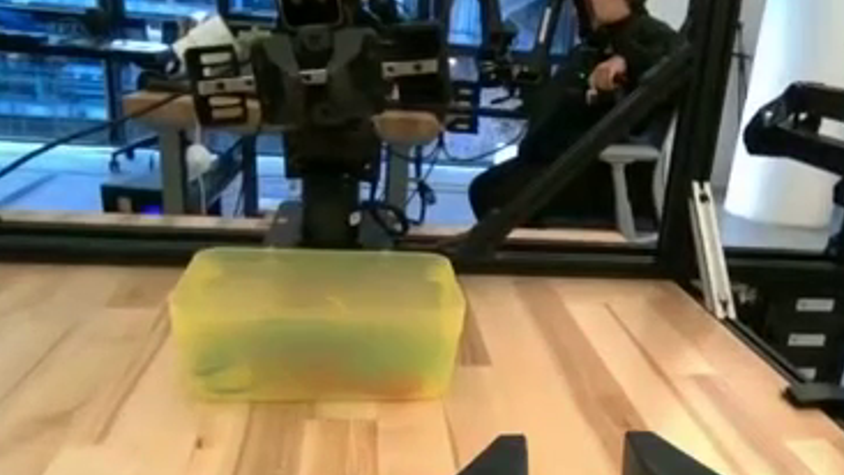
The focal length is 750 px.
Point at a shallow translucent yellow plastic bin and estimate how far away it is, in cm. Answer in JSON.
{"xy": [307, 326], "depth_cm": 46.8}
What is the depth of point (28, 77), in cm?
399.5
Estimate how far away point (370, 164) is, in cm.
69.6
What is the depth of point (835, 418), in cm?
54.1
